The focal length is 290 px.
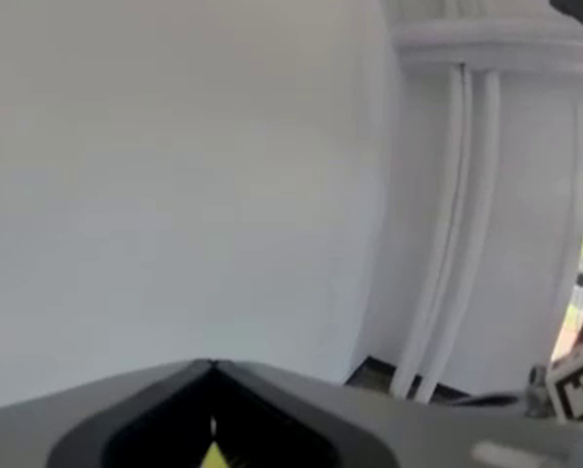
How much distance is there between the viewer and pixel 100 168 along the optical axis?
1.094 feet

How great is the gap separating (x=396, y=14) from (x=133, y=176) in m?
1.71

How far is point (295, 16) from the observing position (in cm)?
65.3

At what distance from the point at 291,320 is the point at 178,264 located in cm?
52.4

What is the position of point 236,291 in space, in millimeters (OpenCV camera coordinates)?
(-120, 132, 658)

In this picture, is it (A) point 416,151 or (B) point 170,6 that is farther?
(A) point 416,151

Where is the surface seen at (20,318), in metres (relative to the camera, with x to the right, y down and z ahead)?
(-0.336, 0.116, 0.265)

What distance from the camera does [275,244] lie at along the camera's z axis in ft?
2.49

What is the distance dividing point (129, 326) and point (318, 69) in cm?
79.9

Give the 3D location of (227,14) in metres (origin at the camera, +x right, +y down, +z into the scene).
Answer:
(-0.097, -0.415, 0.470)

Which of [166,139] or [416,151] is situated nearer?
[166,139]

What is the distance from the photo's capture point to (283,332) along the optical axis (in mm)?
895

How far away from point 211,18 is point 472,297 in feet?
6.03

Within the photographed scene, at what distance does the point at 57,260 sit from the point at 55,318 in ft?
0.29

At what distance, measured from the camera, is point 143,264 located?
1.402 feet

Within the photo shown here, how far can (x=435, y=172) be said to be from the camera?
1723mm

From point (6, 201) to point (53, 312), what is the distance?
0.17m

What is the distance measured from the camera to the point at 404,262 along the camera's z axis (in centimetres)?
187.0

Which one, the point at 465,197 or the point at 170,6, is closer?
the point at 170,6

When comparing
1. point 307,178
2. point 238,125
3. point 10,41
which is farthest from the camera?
point 307,178

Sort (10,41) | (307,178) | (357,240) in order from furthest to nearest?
(357,240) → (307,178) → (10,41)

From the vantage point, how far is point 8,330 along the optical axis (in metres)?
0.25

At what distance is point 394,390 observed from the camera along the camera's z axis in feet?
5.87
